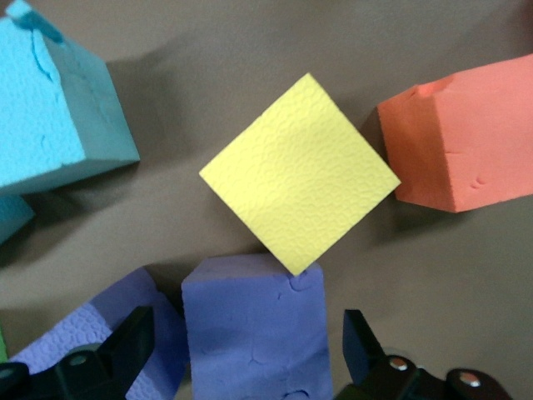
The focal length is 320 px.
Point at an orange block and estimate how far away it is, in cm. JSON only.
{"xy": [462, 134], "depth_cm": 13.5}
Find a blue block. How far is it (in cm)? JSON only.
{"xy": [50, 109], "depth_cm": 12.5}
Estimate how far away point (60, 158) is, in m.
0.127
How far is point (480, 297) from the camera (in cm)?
20.7
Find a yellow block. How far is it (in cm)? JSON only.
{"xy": [300, 172], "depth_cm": 12.9}
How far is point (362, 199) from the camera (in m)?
0.132
